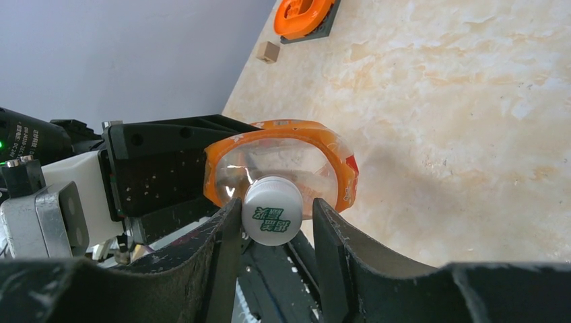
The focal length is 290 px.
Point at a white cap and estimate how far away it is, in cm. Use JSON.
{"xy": [272, 208], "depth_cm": 13.5}
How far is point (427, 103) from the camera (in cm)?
30.4
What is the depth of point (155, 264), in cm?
6.8
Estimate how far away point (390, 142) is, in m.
0.326
